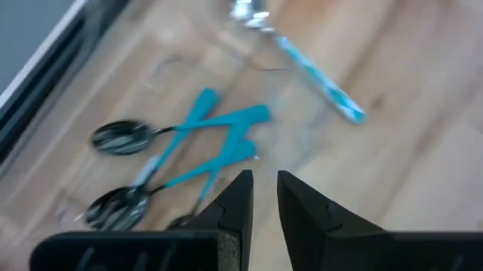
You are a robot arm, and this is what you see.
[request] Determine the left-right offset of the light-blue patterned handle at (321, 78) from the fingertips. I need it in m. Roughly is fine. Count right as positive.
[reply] 0.07
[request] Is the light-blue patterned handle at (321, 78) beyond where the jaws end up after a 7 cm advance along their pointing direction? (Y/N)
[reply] Y.
